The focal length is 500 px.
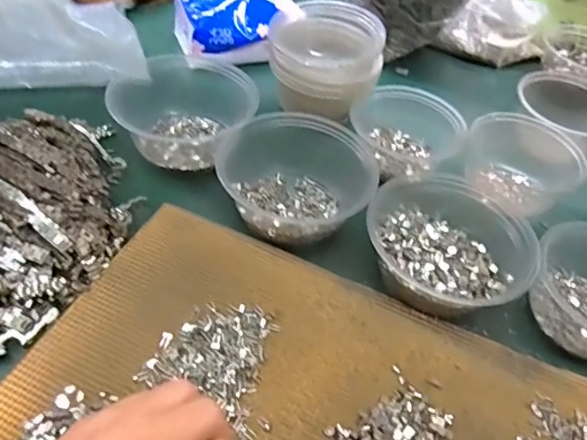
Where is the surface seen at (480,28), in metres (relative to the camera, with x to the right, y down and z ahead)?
(0.259, -0.265, 0.690)

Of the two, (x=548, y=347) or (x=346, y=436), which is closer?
(x=346, y=436)

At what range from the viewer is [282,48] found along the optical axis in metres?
0.508

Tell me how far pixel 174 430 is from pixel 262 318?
130 mm

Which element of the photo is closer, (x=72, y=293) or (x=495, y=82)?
(x=72, y=293)

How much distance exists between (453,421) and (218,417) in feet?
0.551

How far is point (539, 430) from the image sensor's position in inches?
13.54

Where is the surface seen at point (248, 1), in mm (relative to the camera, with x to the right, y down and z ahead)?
(-51, -253, 584)

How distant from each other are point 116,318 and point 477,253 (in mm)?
299

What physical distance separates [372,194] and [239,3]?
1.022 ft

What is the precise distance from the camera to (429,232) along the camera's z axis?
1.386ft

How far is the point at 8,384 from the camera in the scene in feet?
1.078

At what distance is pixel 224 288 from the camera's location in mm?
396

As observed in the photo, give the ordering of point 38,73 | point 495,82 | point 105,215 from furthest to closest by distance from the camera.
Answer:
point 495,82 > point 38,73 > point 105,215

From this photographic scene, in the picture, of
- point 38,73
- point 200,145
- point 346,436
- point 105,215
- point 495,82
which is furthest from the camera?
point 495,82

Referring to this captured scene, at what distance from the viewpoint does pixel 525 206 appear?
0.502 metres

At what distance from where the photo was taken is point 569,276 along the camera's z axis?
434 millimetres

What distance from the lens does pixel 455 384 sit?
36.5 centimetres

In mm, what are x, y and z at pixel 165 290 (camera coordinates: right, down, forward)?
(-98, 54, 390)

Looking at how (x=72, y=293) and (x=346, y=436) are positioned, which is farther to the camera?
(x=72, y=293)

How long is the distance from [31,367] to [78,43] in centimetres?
40.2

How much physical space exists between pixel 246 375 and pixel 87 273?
0.145 metres

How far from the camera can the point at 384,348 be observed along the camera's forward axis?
14.90 inches
